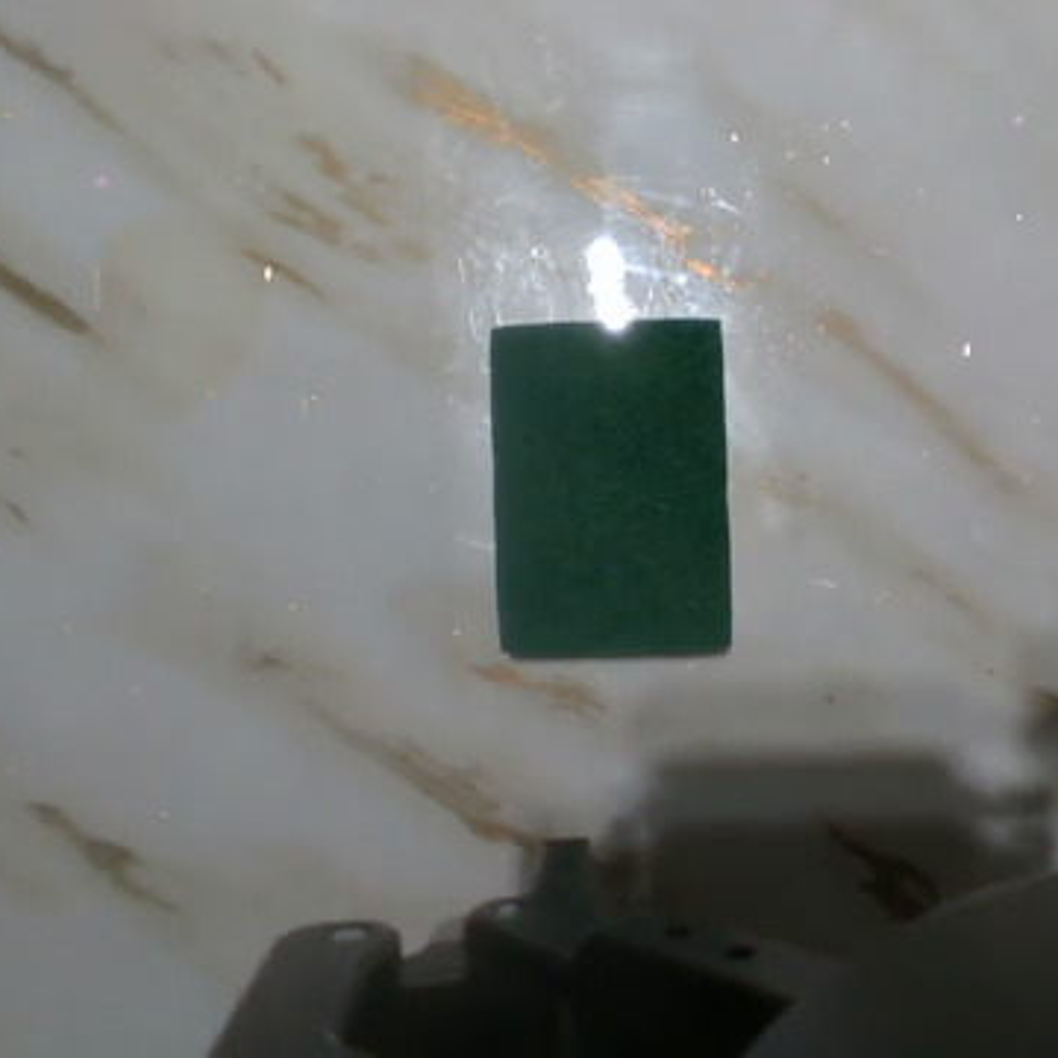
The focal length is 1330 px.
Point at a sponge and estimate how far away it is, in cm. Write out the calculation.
Position in the image: (606, 395)
Opposite edges: (605, 328), (615, 654)
Span in pixels = sqrt((615 - 605)**2 + (654 - 328)**2) = 326 px
Actual span ~ 9.8 cm
Depth = focal length * actual span / span in pixels = 1330 * 9.8 / 326 = 40.0 cm
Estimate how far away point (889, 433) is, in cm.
42.5
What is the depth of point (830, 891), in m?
0.428
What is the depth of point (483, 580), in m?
0.426
